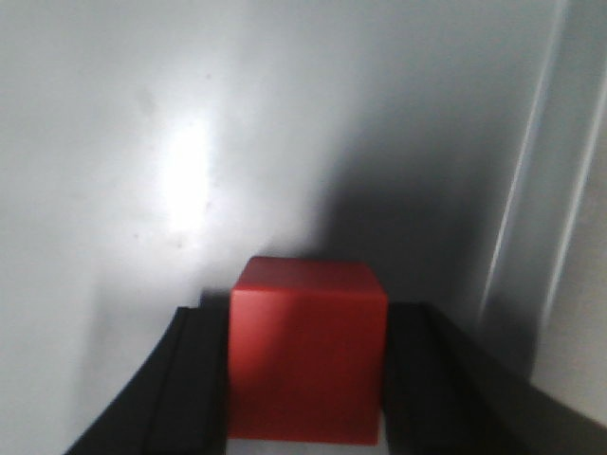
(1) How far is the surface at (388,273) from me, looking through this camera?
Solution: 140 mm
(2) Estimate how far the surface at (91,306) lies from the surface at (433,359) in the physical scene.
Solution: 104 mm
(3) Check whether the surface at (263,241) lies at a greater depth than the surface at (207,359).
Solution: yes
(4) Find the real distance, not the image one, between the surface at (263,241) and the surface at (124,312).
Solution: 49 mm
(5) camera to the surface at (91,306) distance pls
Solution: 147 mm
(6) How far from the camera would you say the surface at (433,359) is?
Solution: 101 mm
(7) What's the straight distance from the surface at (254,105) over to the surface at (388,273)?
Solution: 64 mm
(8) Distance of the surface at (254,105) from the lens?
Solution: 140 mm
